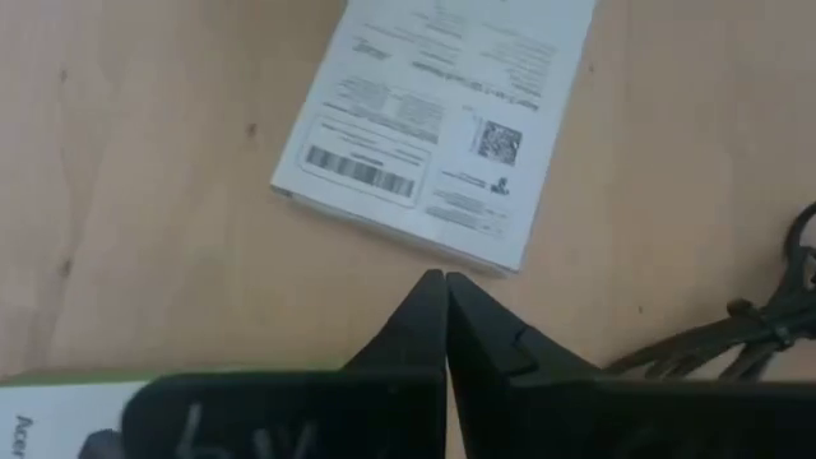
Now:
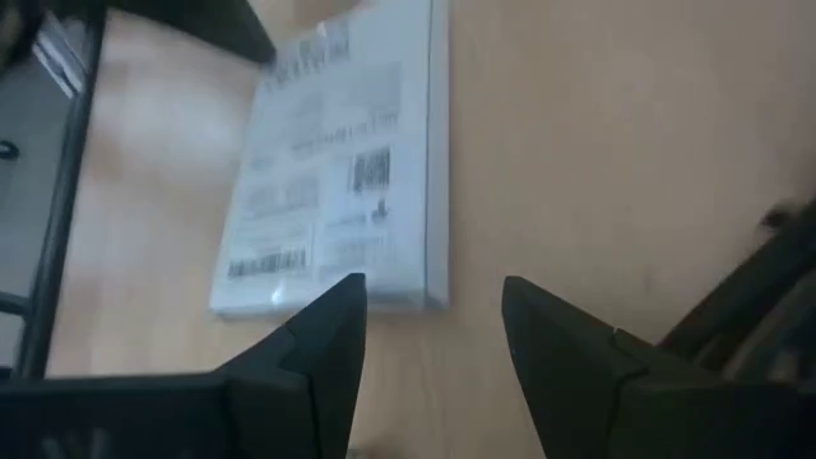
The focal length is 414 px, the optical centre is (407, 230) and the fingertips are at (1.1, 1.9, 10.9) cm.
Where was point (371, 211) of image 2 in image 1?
[491, 182]
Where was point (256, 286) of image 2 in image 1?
[342, 188]
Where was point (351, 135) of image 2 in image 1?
[486, 94]
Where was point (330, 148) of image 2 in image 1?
[462, 92]
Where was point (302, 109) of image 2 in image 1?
[438, 22]
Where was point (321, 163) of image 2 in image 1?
[448, 102]
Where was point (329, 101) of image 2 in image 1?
[472, 39]
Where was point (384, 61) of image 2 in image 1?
[539, 43]
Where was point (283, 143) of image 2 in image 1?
[404, 46]
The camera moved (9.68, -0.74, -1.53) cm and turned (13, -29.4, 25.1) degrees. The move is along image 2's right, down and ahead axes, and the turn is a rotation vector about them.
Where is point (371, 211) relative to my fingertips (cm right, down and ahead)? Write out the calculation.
Match in image 1: (491, 182)
Lens distortion: small
Without the rotation = (491, 182) rotated by (-13, 29.4, -25.1) degrees = (737, 181)
Disparity in x = 737 - 371 = 366 px
Pixels from centre = 737 - 407 = 330 px
Depth = (focal length * move right - pixels from centre * move ahead) / disparity = (414 * 9.68 - 330 * (-1.53)) / 366 = (4007.52 - (-504.9)) / 366 = 4512.42 / 366 = 12.3 cm
Right of the camera = (x - centre x) * depth / focal length = (371 - 407) * 12.3 / 414 = -1.1 cm
Down from the camera = (y - centre y) * depth / focal length = (211 - 230) * 12.3 / 414 = -0.6 cm
Offset = (right, down, depth) - fingertips = (-1.1, -0.6, 12.3) - (1.1, 1.9, 10.9) = (-2.2, -2.5, 1.4) cm
Between the fingers? no
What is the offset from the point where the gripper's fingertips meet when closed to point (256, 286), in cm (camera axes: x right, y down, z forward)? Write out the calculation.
Match in image 1: (342, 188)
Lens distortion: small
Without the rotation = (342, 188) rotated by (-13, 29.4, -25.1) degrees = (565, 266)
Disparity in x = 565 - 256 = 309 px
Pixels from centre = 565 - 407 = 158 px
Depth = (focal length * move right - pixels from centre * move ahead) / disparity = (414 * 9.68 - 158 * (-1.53)) / 309 = (4007.52 - (-241.74)) / 309 = 4249.26 / 309 = 13.8 cm
Right of the camera = (x - centre x) * depth / focal length = (256 - 407) * 13.8 / 414 = -5.0 cm
Down from the camera = (y - centre y) * depth / focal length = (286 - 230) * 13.8 / 414 = 1.9 cm
Offset = (right, down, depth) - fingertips = (-5.0, 1.9, 13.8) - (1.1, 1.9, 10.9) = (-6.1, 0.0, 2.9) cm
Between the fingers? no
